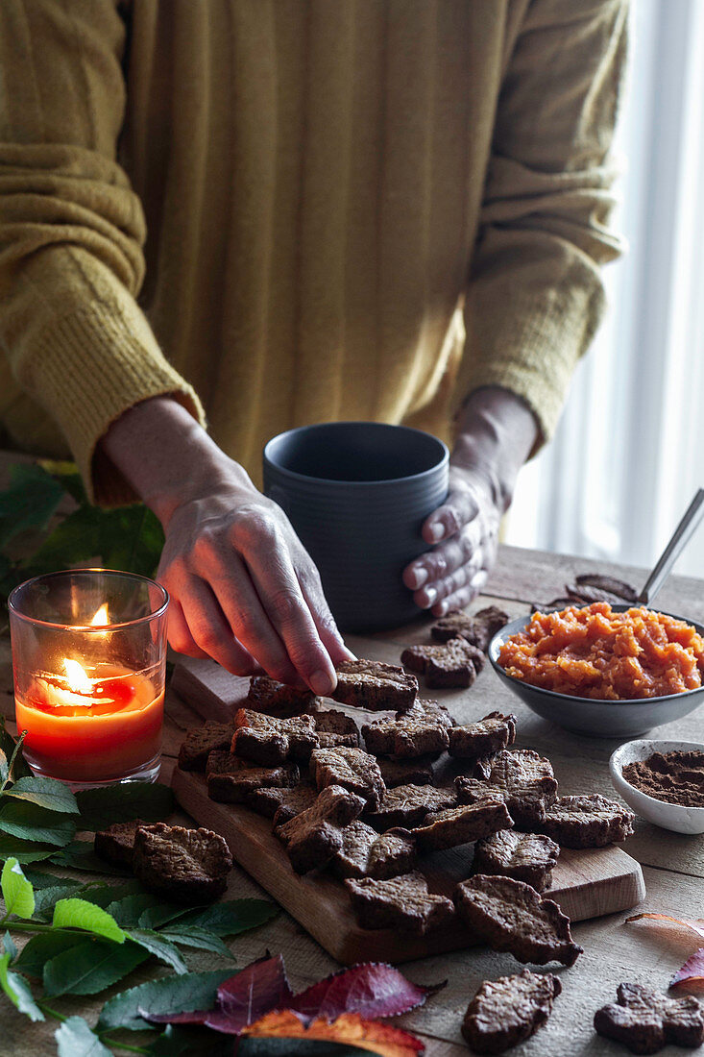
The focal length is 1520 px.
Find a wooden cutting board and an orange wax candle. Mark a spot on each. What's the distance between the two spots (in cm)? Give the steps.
Wooden cutting board: at (329, 897), depth ≈ 62.6 cm
Orange wax candle: at (91, 722), depth ≈ 68.8 cm
Gap across the image ≈ 12.6 cm
Depth gap = 68.8 − 62.6 = 6.2 cm
Total distance = √(gap across the image² + depth gap²) = √(12.6² + 6.2²) = 14.0 cm
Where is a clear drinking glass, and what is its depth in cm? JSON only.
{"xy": [90, 675], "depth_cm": 69.8}
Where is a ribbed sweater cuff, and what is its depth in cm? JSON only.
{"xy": [102, 387], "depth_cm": 86.9}
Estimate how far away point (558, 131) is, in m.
1.090
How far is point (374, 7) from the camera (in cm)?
105.0
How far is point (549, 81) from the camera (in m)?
1.087
